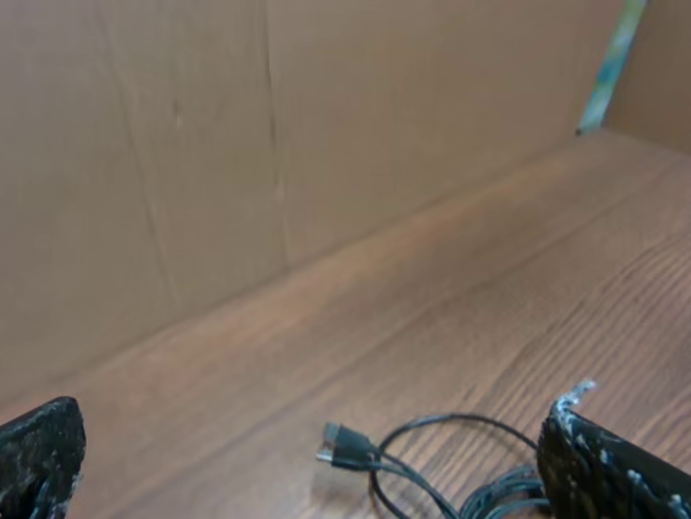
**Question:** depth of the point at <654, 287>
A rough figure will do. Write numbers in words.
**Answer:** Twenty-three inches

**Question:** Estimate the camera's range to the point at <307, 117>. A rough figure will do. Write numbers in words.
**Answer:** Twenty inches

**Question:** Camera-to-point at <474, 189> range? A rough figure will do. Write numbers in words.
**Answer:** Thirty inches

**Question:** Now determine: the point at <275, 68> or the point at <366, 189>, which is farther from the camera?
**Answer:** The point at <366, 189>

